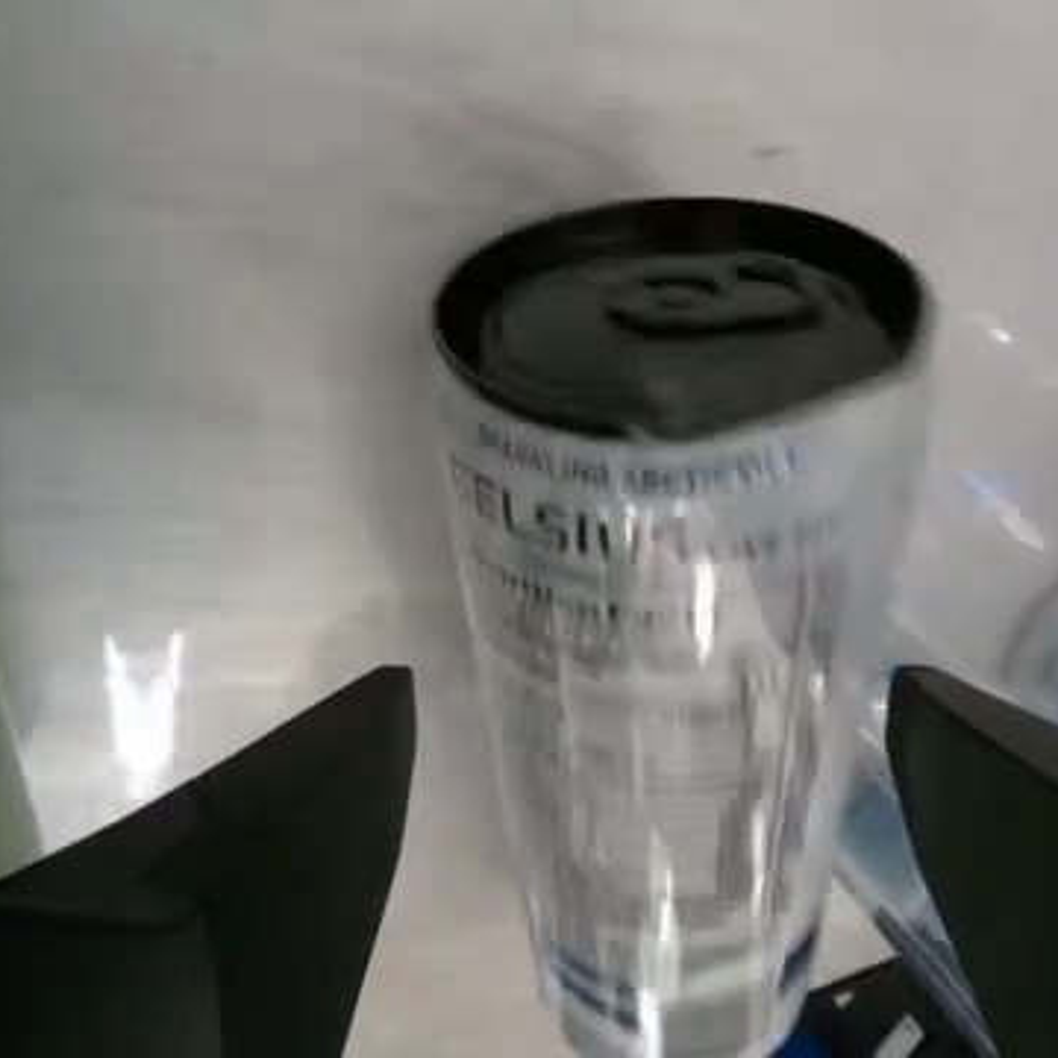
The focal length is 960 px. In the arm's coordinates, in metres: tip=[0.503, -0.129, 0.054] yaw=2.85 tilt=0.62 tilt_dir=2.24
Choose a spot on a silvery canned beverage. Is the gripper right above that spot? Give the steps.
Silvery canned beverage: pixel (665, 530)
Spot straight below the gripper: (645, 705)
Error right in the picture ≈ -0.001 m
Error up in the picture ≈ 0.028 m
Picture right, in the arm's axes = (cos(yaw), sin(yaw)) = (cos(2.85), sin(2.85)) = (-0.958, 0.287)
Picture up, in the arm's axes = (-sin(yaw), cos(yaw)) = (-0.287, -0.958)
Move = error right × picture right + error up × picture up = -0.001 × (-0.958, 0.287) + 0.028 × (-0.287, -0.958) = (-0.007, -0.027) m
Goal = tip + move = (0.503, -0.129) + (-0.007, -0.027) = (0.496, -0.156) m
Length of the move = √((-0.007)² + (-0.027)²) = 0.028 m
Lined up (within 0.02 m)? 0.028 ≥ 0.02, so no
